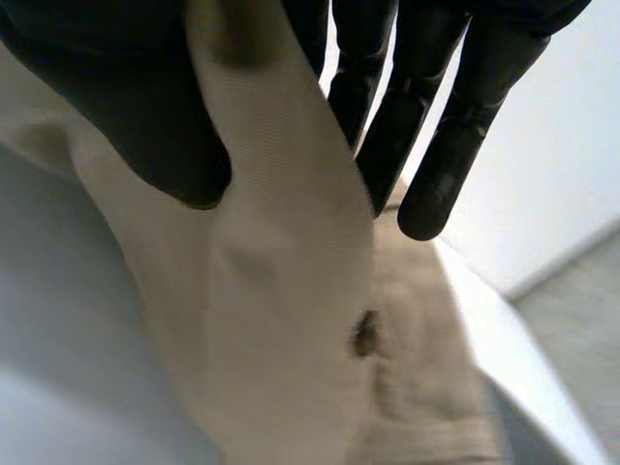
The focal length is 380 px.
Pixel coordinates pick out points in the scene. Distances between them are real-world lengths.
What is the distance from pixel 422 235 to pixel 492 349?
0.442 meters

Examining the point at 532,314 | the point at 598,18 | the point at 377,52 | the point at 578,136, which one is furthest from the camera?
the point at 532,314

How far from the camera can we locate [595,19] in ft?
1.552

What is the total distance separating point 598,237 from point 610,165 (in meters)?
0.144

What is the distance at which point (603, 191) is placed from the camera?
0.618m

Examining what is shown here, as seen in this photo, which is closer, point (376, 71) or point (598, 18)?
point (376, 71)

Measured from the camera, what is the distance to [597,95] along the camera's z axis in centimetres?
52.4

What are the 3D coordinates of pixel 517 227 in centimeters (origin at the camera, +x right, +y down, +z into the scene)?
(36.8, -0.4, 66.1)

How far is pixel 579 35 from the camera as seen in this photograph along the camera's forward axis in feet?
1.587

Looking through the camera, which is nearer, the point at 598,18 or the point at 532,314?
the point at 598,18

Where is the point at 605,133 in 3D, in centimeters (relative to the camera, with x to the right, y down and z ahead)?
(44.3, -14.2, 55.9)

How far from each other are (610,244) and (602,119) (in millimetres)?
228

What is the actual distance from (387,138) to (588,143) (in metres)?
0.604

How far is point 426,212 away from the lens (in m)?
0.118

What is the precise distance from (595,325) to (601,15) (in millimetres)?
439

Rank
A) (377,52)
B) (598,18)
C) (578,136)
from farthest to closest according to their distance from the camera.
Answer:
(578,136)
(598,18)
(377,52)

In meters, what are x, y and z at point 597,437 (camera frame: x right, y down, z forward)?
(0.388, 0.278, 0.505)

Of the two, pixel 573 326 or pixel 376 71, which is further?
pixel 573 326

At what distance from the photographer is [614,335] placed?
558 millimetres

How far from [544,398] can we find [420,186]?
527mm

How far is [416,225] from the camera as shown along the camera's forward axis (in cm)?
12.1

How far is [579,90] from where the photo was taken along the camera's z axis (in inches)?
20.48

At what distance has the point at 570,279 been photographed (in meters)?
0.667
